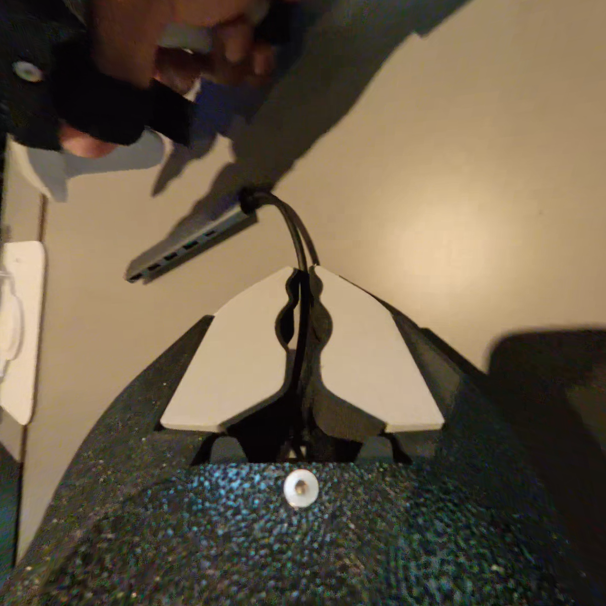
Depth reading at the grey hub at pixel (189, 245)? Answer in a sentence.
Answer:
From the lens, the grey hub at pixel (189, 245) is about 18.8 cm away.
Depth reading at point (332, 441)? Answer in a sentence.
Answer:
From the lens, point (332, 441) is about 14.2 cm away.
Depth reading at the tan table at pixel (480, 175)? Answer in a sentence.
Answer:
From the lens, the tan table at pixel (480, 175) is about 11.1 cm away.
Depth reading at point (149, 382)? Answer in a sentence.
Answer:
From the lens, point (149, 382) is about 7.4 cm away.
